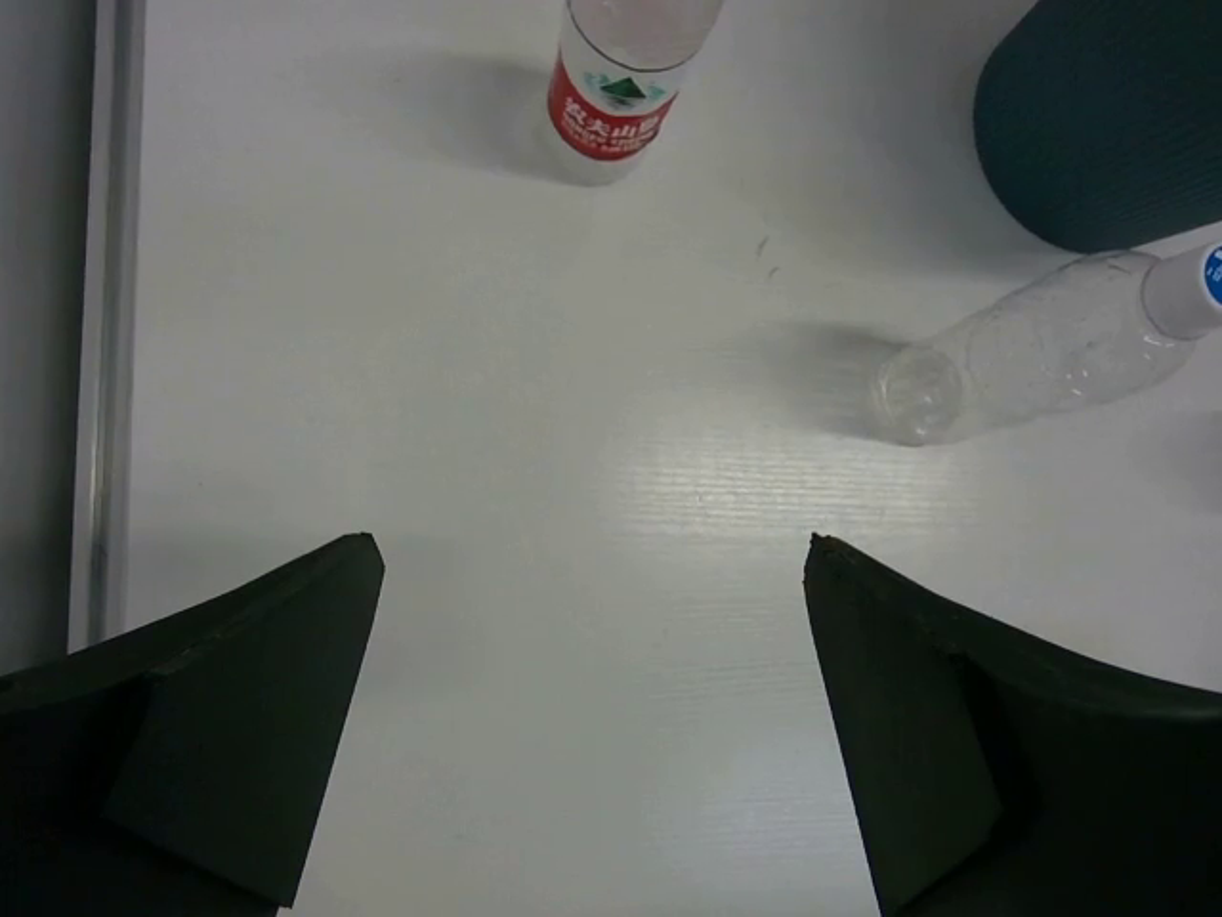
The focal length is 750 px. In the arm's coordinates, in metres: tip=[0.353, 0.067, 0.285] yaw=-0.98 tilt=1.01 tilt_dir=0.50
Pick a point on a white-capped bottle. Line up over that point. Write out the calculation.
White-capped bottle: at (1096, 333)
Where the gripper would land: (537, 557)
Gap right in the picture ≈ 0.217 m
Gap up in the picture ≈ 0.085 m
Picture right, in the arm's axes = (cos(yaw), sin(yaw)) = (cos(-0.98), sin(-0.98)) = (0.557, -0.830)
Picture up, in the arm's axes = (-sin(yaw), cos(yaw)) = (0.830, 0.557)
Move = gap right * picture right + gap up * picture up = 0.217 * (0.557, -0.830) + 0.085 * (0.830, 0.557) = (0.191, -0.133) m
Goal = tip + move = (0.353, 0.067) + (0.191, -0.133) = (0.544, -0.066) m
Distance to move = sqrt(0.191^2 + (-0.133)^2) = 0.233 m
Lined up before the move (within 0.02 m)? 0.233 >= 0.02, so no
